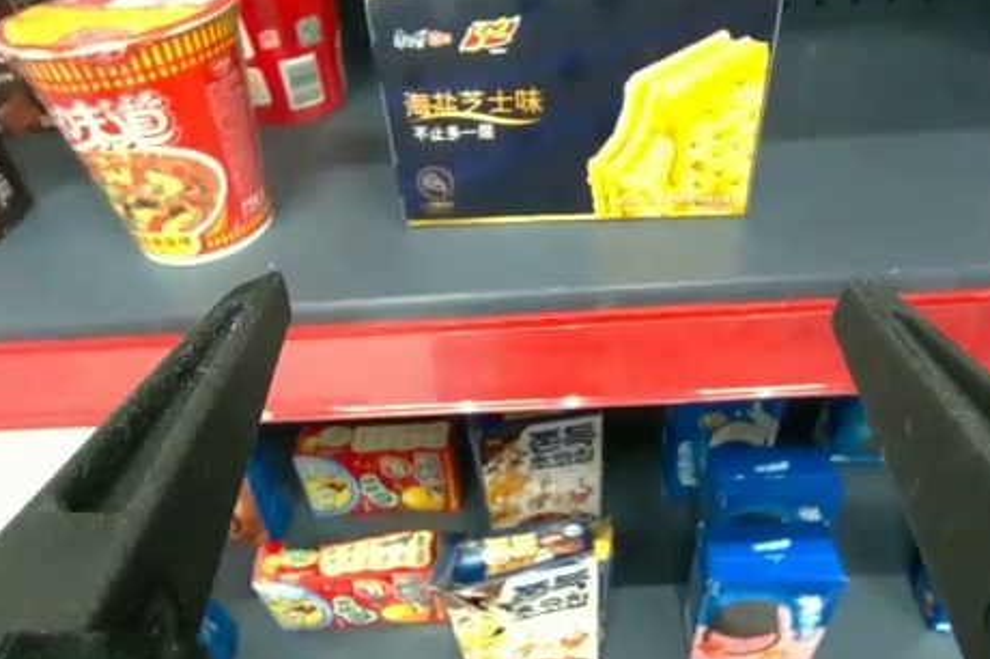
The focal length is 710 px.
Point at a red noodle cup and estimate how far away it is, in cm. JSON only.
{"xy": [140, 128], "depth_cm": 27.6}
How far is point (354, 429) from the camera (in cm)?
64.8
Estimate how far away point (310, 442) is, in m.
0.646
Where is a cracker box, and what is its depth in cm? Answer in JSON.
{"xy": [575, 91], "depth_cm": 28.9}
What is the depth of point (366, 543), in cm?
58.0
